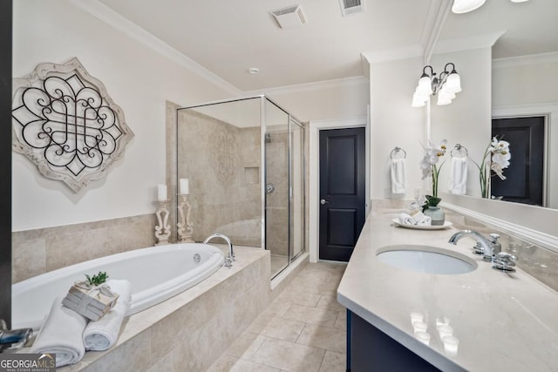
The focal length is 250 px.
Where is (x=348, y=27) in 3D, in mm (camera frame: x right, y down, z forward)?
(630, -1443, 2285)

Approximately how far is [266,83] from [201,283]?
2.93m

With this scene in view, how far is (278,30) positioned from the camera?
2.32 m

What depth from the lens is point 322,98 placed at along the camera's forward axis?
363cm

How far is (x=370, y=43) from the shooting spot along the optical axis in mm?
2543

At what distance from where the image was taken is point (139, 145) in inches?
91.4

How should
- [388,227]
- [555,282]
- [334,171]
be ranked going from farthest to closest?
[334,171] → [388,227] → [555,282]

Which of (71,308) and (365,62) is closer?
(71,308)

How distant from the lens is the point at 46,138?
164 cm

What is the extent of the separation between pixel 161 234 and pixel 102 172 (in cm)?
77

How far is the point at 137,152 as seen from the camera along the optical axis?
230 centimetres

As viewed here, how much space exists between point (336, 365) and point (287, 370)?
0.32m

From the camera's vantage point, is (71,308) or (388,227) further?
(388,227)

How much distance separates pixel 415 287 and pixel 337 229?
9.93 ft

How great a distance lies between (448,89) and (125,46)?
2606 millimetres

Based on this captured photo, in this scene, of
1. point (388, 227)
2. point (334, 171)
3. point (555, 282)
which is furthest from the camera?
point (334, 171)

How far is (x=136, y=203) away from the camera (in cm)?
228

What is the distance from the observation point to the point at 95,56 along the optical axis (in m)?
1.95

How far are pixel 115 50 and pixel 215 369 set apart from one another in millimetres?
2534

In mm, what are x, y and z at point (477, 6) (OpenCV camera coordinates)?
(953, -863, 1208)

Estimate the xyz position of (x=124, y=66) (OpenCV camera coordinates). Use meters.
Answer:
(-1.34, -1.03, 2.18)

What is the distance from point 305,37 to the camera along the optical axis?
96.3 inches

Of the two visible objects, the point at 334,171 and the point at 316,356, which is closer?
the point at 316,356
